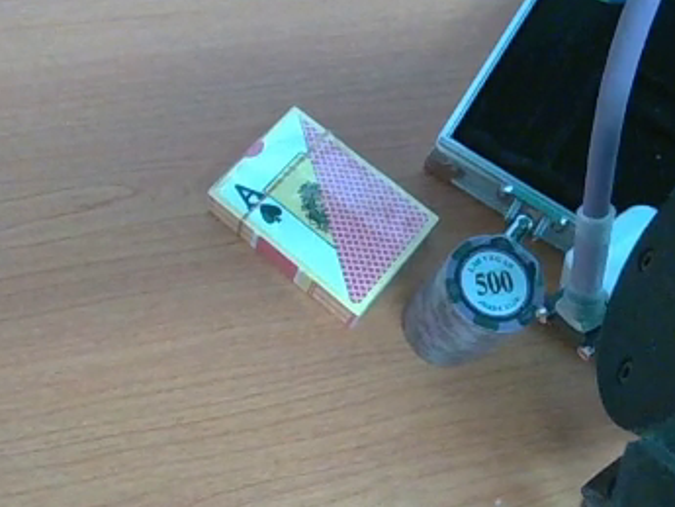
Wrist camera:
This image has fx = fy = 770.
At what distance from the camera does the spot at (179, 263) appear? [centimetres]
roughly 36.0 centimetres

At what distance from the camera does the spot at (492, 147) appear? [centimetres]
roughly 38.2 centimetres

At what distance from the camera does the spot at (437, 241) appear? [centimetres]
roughly 38.6 centimetres

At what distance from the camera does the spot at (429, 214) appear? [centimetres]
roughly 36.6 centimetres

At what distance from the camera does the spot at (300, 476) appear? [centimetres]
roughly 33.6 centimetres

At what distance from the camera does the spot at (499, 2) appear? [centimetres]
roughly 44.4 centimetres

